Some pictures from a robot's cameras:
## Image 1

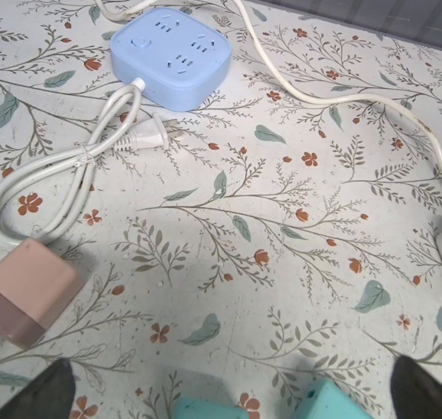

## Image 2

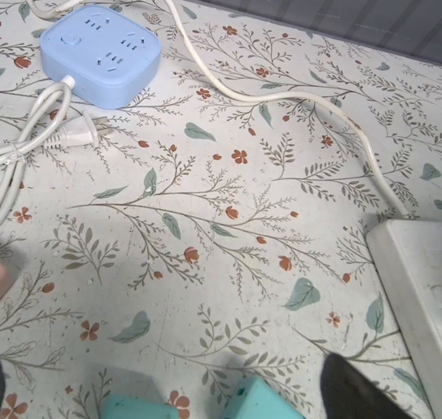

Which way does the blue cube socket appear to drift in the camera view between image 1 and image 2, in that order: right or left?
left
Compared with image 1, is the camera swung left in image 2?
no
